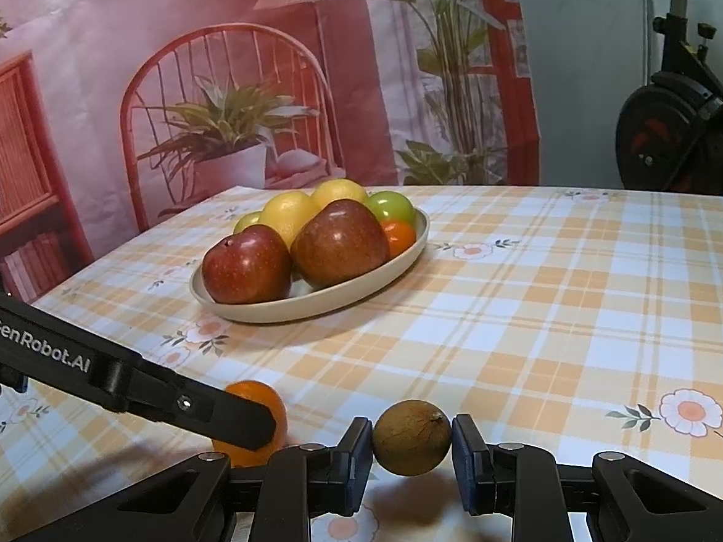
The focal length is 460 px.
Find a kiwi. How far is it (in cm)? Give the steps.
Position in the image: (410, 436)
Edge pixels: (409, 476), (414, 399)
Span in pixels = √((414 − 409)² + (476 − 399)²) = 77 px
True span ≈ 2.4 cm
Distance from the camera = focal length × true span ÷ span in pixels = 460 × 2.4 ÷ 77 = 14.3 cm
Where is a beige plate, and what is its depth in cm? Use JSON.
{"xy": [304, 303], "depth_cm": 27.5}
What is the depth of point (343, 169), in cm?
89.5
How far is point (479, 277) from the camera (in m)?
0.32
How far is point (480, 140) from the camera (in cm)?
99.2
